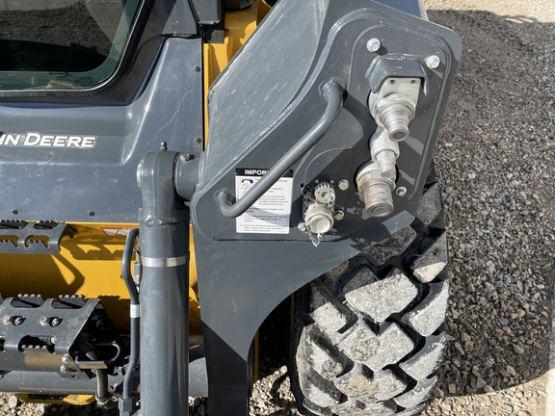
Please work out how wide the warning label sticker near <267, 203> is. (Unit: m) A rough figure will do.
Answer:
That'd be about 0.1 m.
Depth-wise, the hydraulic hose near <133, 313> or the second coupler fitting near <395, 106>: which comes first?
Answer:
The second coupler fitting sits closer.
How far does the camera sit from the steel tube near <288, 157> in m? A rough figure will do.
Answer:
I'd say 1.2 m.
